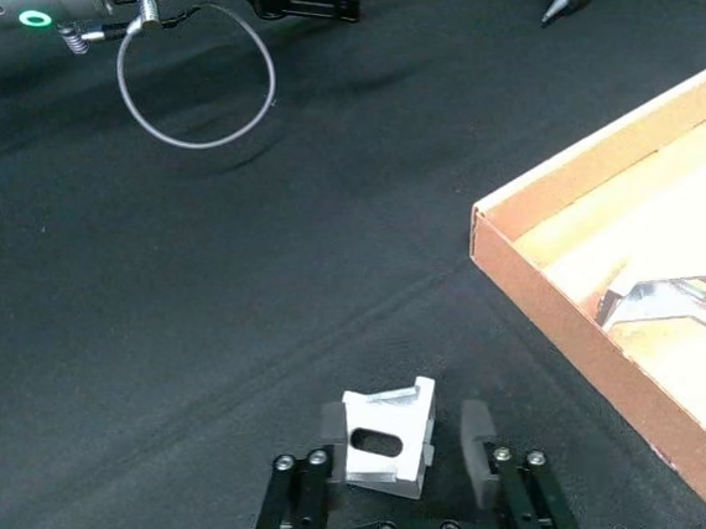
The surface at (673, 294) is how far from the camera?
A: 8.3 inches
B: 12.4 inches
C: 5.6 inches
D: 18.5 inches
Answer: A
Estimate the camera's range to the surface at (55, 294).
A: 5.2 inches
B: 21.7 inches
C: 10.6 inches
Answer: C
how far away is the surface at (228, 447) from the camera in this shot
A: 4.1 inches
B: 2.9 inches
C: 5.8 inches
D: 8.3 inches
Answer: D
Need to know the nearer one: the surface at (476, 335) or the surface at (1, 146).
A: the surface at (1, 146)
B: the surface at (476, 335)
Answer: B
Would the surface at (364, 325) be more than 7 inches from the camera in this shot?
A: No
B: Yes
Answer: B
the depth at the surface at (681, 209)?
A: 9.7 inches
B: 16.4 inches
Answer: A
